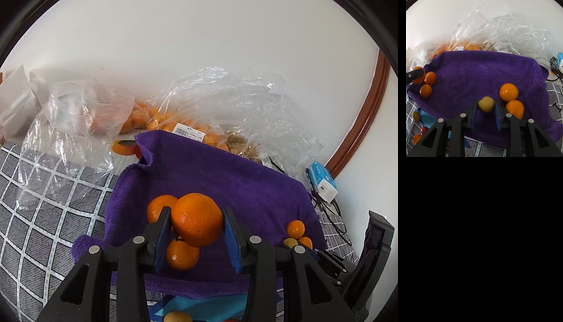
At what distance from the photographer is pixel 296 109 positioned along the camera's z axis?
0.344 metres

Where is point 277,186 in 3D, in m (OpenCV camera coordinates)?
(0.165, 0.030, 0.281)

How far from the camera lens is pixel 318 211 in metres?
0.304

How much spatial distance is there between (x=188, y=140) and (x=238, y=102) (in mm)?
158

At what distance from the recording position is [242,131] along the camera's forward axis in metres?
0.324

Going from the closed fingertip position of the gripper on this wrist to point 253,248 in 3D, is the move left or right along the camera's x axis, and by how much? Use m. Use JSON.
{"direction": "right", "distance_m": 0.030}

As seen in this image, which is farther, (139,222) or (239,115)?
(239,115)

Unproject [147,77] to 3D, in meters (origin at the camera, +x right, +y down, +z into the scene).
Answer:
(-0.109, -0.213, 0.281)

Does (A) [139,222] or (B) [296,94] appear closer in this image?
(A) [139,222]

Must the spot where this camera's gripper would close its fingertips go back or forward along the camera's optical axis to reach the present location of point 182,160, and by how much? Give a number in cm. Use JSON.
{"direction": "forward", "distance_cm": 10.5}

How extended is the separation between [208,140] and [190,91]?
0.108m

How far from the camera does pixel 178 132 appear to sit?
10.55 inches

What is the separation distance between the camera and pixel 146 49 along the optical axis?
0.236 meters

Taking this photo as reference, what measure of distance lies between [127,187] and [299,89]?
17.92 inches

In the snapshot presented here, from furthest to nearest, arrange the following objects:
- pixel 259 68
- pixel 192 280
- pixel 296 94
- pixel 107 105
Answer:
1. pixel 296 94
2. pixel 259 68
3. pixel 107 105
4. pixel 192 280

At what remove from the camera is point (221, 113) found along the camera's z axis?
1.010ft

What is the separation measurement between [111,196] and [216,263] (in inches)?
5.17

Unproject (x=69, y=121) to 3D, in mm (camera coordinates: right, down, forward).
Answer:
(-185, -73, 157)

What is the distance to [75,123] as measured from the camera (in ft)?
0.528

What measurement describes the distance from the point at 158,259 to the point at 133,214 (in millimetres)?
82

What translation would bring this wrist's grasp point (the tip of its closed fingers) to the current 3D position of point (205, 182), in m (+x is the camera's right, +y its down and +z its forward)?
(0.014, -0.019, 0.100)

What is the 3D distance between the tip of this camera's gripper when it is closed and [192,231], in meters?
0.035

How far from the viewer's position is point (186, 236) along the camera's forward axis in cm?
9.8

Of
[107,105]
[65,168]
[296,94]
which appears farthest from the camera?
[296,94]

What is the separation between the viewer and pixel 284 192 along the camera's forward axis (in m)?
0.282

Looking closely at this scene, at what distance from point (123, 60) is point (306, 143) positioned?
0.479m
